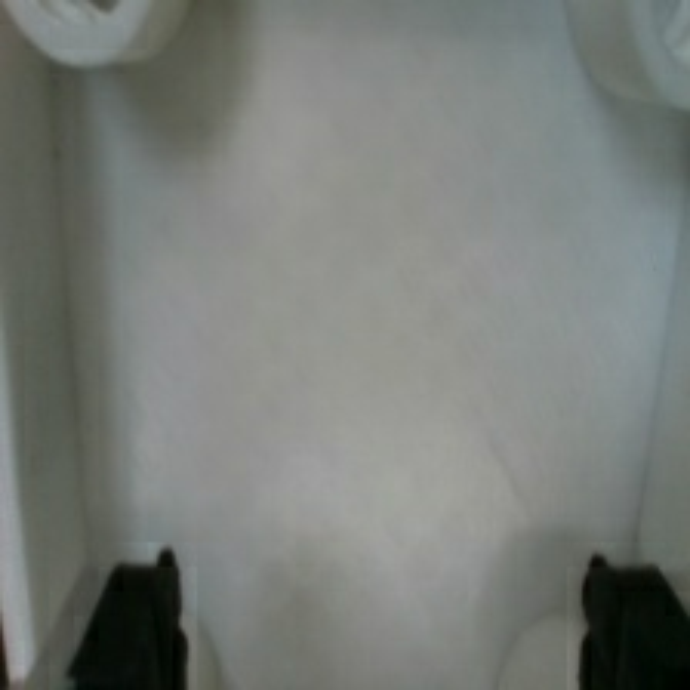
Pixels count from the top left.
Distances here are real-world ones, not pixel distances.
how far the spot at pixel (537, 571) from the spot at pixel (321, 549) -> Roughly 6.2 centimetres.
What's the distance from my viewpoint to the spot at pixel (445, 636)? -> Roughly 14.4 centimetres.
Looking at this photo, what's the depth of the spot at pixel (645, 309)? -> Roughly 12.5 centimetres.
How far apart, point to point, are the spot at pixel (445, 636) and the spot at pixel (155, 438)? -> Roughly 8.8 centimetres.
